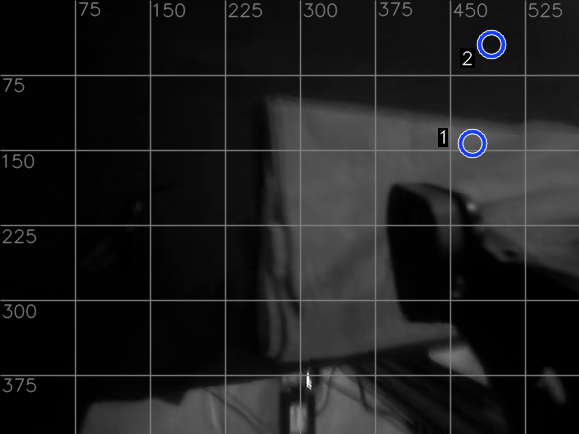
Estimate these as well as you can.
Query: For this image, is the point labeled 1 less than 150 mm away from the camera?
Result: no
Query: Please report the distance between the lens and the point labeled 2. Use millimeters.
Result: 309 mm
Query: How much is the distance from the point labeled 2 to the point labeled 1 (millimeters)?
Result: 107 mm
